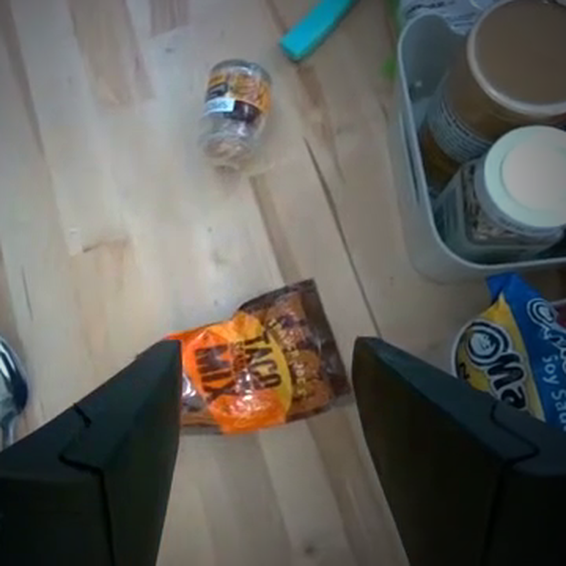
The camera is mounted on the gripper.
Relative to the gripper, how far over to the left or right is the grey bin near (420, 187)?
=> 8.1cm right
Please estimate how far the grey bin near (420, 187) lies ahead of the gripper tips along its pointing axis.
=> 14.8cm
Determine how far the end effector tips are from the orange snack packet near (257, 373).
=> 20.0cm
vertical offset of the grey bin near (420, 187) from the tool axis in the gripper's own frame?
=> 1.1cm up
